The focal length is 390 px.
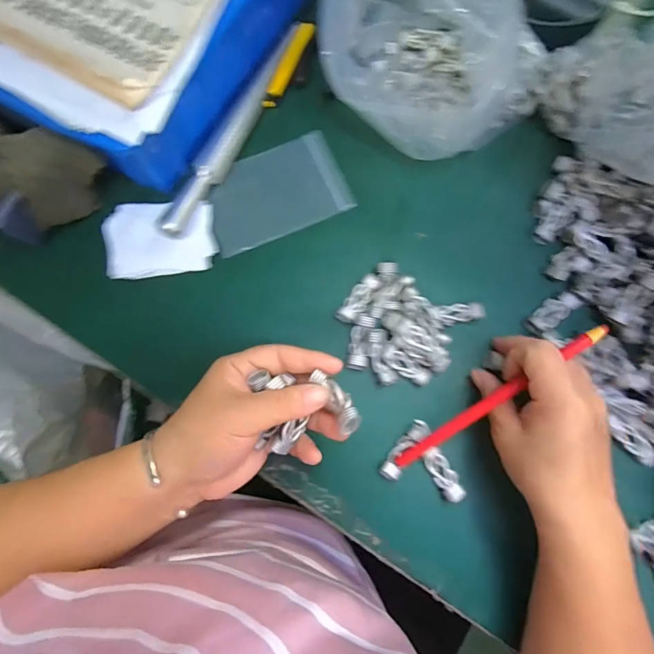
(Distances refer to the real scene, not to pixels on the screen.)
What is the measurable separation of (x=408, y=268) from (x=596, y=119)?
0.20 m

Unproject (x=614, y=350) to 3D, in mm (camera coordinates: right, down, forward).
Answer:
(228, 18, 312)

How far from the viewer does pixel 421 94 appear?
1.093 feet

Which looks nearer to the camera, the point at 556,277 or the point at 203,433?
the point at 203,433

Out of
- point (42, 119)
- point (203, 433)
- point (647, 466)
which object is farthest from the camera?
point (647, 466)

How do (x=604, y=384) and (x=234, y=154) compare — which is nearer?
(x=604, y=384)

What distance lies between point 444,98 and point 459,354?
0.22 m

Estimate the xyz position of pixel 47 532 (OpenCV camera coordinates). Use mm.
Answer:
(-164, 120, 231)

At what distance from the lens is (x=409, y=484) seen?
0.995ft

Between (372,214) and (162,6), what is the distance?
0.21 metres

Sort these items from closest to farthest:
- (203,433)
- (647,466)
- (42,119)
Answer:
1. (203,433)
2. (42,119)
3. (647,466)

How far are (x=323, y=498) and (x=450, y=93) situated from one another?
1.141 feet

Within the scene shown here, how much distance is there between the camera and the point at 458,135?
0.33m

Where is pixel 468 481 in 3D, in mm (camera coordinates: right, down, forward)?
(109, 120, 305)

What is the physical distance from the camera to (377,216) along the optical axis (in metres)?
0.35

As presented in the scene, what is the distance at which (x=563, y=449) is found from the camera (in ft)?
0.78

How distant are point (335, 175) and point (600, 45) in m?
0.24

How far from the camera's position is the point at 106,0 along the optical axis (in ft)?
0.87

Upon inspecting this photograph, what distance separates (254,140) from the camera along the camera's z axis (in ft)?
1.14

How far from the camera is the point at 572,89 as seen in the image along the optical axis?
0.33 metres

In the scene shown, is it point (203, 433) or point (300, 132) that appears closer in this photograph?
point (203, 433)

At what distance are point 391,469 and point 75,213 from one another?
1.068 ft

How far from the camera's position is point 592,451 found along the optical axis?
9.50 inches
